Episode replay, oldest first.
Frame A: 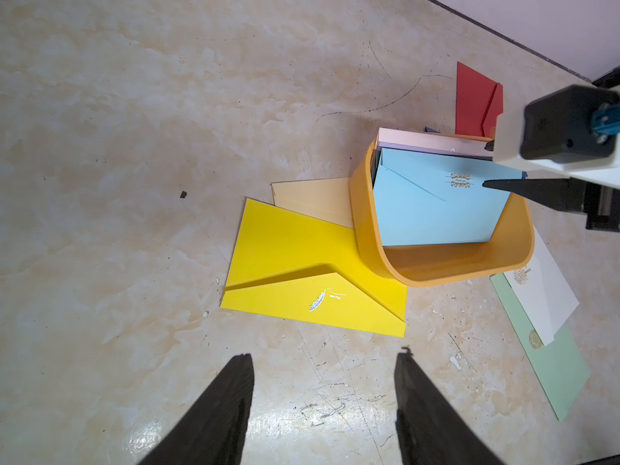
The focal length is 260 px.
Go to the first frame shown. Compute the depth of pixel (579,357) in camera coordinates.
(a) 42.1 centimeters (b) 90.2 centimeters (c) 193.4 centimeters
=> a
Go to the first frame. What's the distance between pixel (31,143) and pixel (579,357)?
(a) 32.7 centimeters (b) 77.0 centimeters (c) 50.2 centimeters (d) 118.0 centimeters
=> b
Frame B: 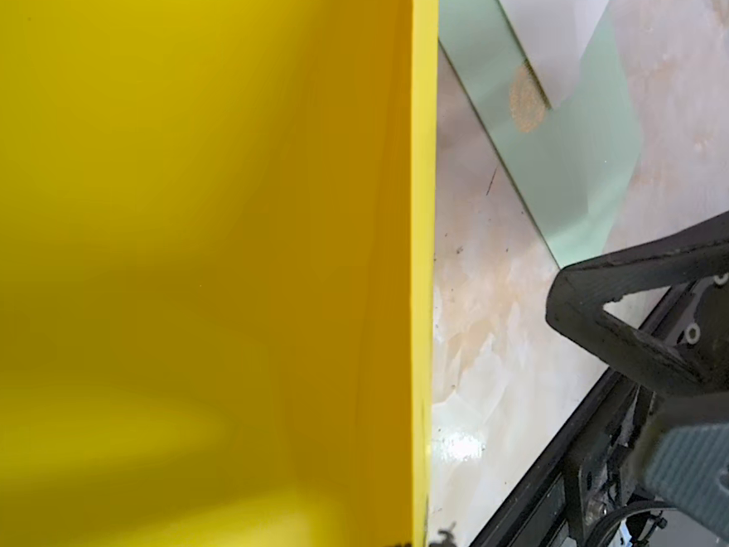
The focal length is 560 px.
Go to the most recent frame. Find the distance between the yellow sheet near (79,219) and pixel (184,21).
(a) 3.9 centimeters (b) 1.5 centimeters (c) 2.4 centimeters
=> a
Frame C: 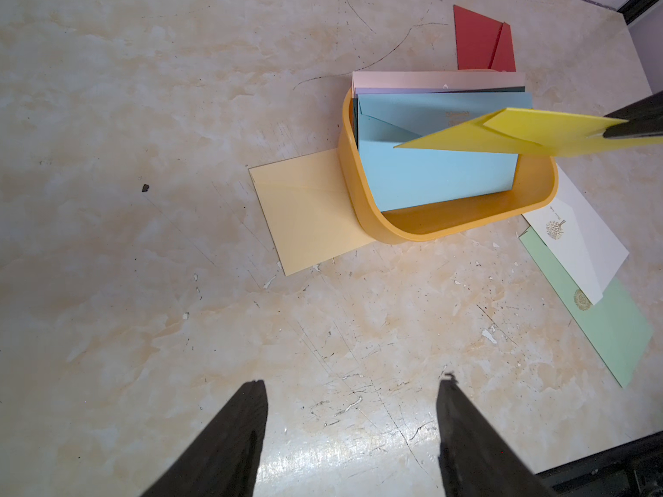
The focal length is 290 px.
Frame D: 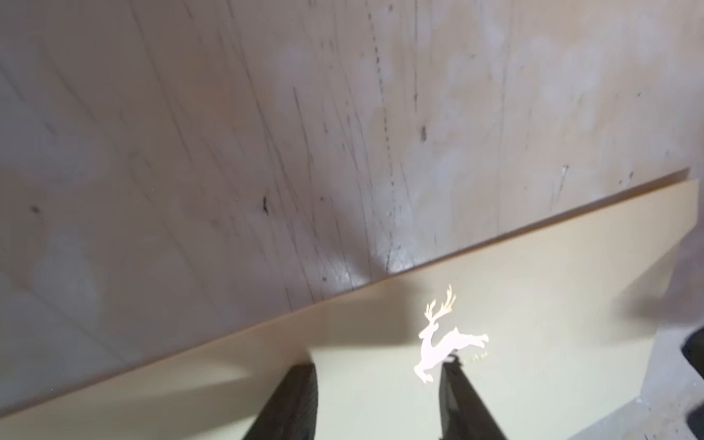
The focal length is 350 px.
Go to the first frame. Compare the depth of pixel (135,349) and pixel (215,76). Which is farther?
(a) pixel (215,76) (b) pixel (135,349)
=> a
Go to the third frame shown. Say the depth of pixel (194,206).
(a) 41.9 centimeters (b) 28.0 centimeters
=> b
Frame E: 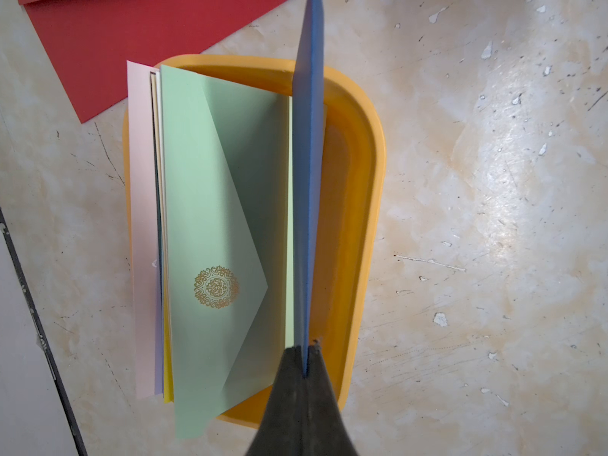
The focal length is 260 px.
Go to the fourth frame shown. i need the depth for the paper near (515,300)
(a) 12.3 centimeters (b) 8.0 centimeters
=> a
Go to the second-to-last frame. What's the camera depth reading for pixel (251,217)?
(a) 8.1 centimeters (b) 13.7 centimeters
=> a
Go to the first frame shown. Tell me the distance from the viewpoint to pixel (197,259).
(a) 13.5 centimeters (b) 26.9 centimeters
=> b
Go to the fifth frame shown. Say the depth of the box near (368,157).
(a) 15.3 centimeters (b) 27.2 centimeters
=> a
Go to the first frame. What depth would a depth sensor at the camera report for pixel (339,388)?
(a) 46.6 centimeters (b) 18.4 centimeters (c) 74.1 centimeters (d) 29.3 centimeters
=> d
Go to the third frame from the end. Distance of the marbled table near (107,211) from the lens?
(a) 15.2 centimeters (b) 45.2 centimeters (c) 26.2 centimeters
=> c
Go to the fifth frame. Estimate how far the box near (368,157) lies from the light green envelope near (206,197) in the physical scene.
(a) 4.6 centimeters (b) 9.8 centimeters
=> b
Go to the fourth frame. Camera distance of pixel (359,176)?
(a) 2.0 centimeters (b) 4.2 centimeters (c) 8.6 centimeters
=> c
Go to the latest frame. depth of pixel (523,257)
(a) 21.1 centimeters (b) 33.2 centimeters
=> a
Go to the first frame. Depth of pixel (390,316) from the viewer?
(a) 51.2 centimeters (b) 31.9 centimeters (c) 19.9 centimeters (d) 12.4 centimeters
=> b
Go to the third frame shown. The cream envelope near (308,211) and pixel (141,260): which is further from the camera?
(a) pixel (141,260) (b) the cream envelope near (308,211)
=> b
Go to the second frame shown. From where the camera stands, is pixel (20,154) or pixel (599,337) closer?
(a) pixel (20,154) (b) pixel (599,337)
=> a
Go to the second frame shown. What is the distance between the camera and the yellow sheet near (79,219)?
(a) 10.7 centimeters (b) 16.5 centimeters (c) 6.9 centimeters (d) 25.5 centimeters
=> a
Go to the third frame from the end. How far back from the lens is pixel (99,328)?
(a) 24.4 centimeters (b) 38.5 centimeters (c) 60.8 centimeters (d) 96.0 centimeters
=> a
